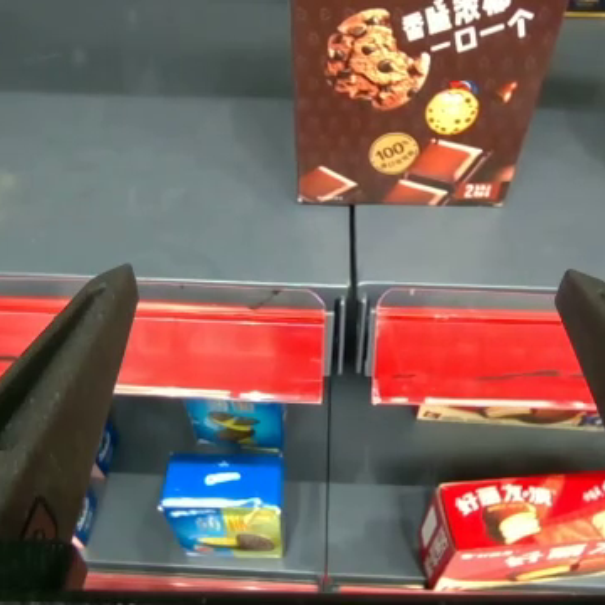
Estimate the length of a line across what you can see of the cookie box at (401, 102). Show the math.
True size: about 9.3 cm
Endpoints: (294, 102), (536, 102)
Apparent size = 536 - 294 = 242 px
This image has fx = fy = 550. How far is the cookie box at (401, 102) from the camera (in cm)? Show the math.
Distance from the camera = focal length * true size / apparent size = 550 * 9.3 / 242 = 21.1 cm
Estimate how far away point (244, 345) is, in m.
0.223
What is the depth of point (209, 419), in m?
0.570
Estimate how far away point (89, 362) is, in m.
0.094
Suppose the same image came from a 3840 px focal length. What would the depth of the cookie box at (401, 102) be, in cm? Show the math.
Distance from the camera = focal length * true size / apparent size = 3840 * 9.3 / 242 = 147.6 cm
